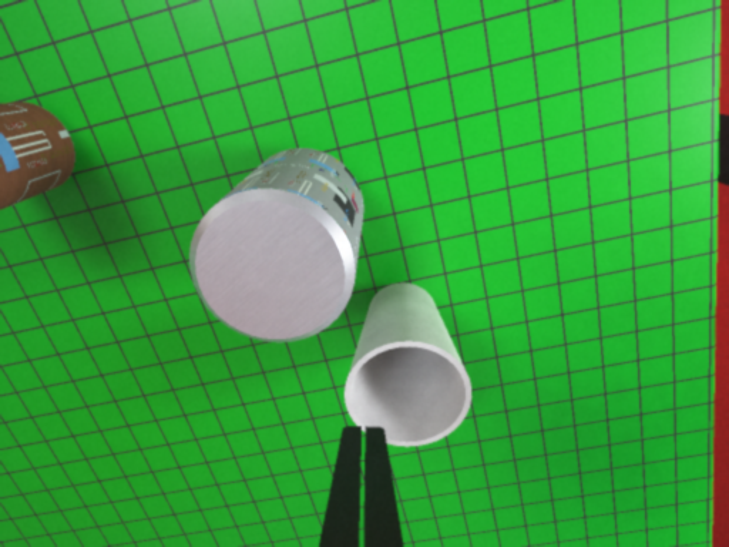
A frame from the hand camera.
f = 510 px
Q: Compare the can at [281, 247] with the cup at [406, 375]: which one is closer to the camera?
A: the can
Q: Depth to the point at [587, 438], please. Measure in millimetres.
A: ~389 mm
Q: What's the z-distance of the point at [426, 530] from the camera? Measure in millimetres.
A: ~433 mm
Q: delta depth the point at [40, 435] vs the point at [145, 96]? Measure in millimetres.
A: ~104 mm
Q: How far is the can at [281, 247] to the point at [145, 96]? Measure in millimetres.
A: ~156 mm
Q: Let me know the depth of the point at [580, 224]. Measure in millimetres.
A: ~325 mm
